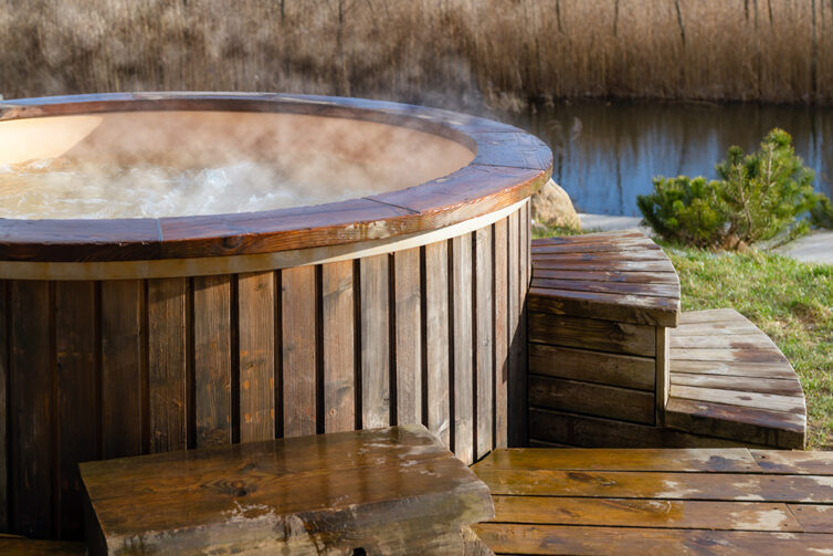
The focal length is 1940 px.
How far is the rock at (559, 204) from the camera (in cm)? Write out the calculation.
Edges: (551, 178), (551, 227)
Actual size ≈ 24.2 cm
Size in the image = 227 - 178 = 49 px
Distance = focal length * actual size / size in the image = 1940 * 24.2 / 49 = 958.1 cm
